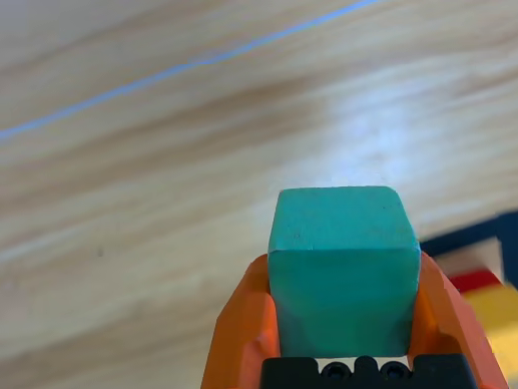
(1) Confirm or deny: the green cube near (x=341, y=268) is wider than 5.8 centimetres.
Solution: No.
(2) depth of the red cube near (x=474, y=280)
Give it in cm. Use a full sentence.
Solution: The red cube near (x=474, y=280) is at a depth of 28.4 centimetres.
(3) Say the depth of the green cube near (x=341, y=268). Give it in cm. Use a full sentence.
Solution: Relative to the camera, the green cube near (x=341, y=268) sits at a depth of 10.9 centimetres.
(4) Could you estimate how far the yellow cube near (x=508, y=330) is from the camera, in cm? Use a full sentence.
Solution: The estimated depth of the yellow cube near (x=508, y=330) from the camera is 22.3 centimetres.
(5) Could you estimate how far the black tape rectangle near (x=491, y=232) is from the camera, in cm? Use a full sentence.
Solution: The camera is separated from the black tape rectangle near (x=491, y=232) by 28.0 centimetres.
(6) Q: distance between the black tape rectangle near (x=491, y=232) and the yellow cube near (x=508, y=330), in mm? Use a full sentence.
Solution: The black tape rectangle near (x=491, y=232) and the yellow cube near (x=508, y=330) sit about 82 millimetres from each other.
